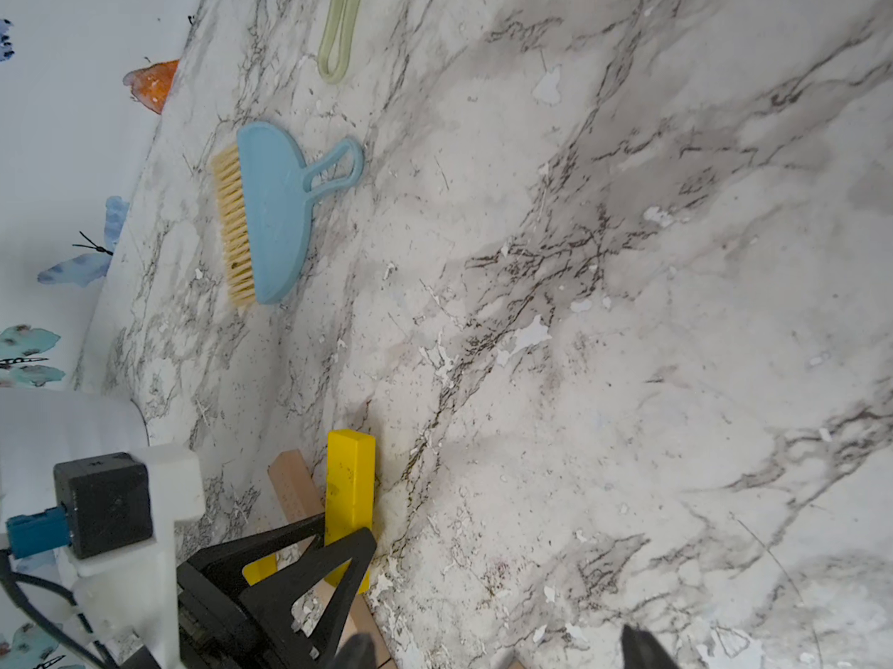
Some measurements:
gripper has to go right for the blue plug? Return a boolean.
false
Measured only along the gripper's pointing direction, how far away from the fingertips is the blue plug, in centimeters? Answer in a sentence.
The approach-axis offset between the TCP and the blue plug is 6.9 centimeters.
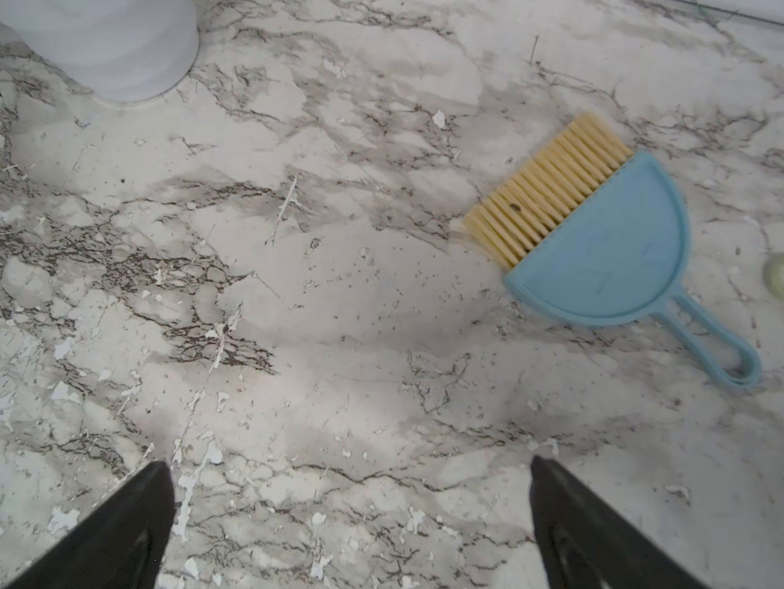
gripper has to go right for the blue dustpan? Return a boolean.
true
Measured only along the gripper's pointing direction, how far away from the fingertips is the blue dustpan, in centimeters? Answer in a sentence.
The approach-axis offset between the TCP and the blue dustpan is 13.6 centimeters.
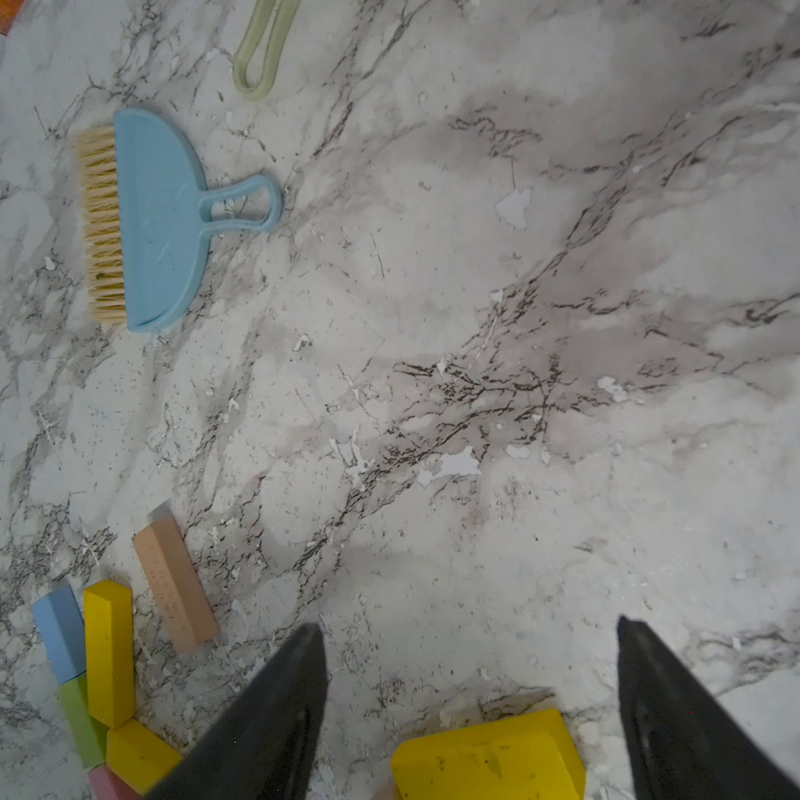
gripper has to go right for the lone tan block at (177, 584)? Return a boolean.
false
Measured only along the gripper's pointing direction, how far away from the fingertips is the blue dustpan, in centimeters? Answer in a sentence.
The approach-axis offset between the TCP and the blue dustpan is 21.3 centimeters.
